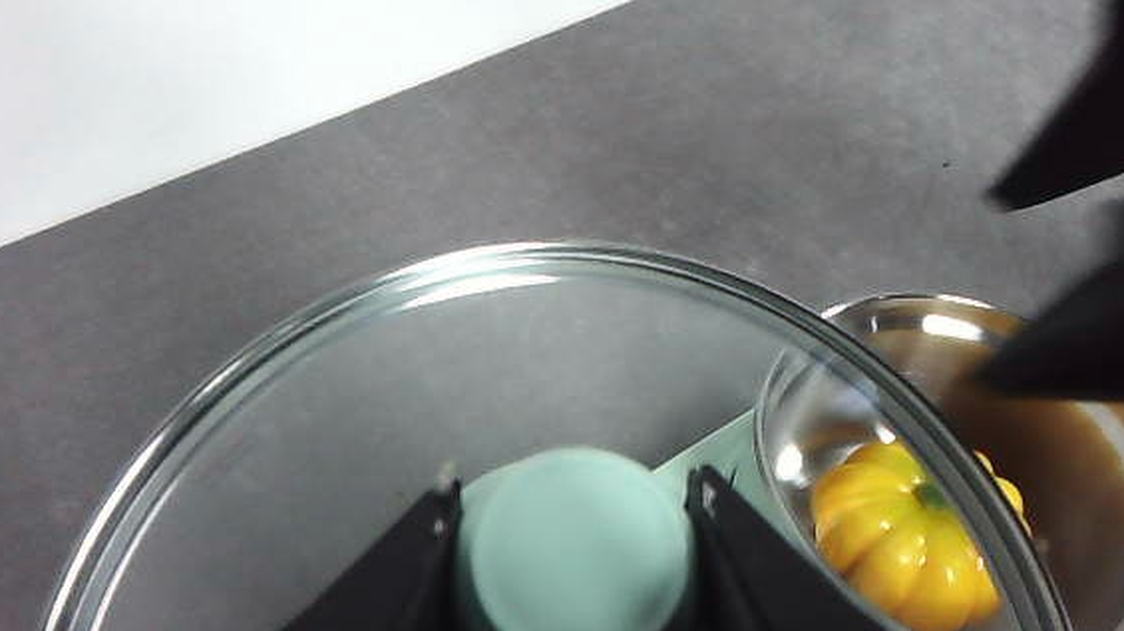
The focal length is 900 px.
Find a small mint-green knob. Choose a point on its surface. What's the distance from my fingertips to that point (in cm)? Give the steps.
Where the fingertips would meet: at (583, 502), depth ≈ 12.3 cm
Small mint-green knob: at (575, 542), depth ≈ 10.5 cm
Ahead = object depth - fingertip depth = 10.5 - 12.3 = -1.8 cm
Right of the fingertips ≈ -0.1 cm
Down from the fingertips ≈ 0.0 cm
Total distance = √(ahead² + right² + down²) = √((-1.8)² + (-0.1)² + 0.0²) = 1.8 cm
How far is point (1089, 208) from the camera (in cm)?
63.9
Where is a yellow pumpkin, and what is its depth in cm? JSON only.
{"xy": [886, 524], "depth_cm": 34.7}
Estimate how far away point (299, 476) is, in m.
0.151
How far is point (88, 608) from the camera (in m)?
0.136
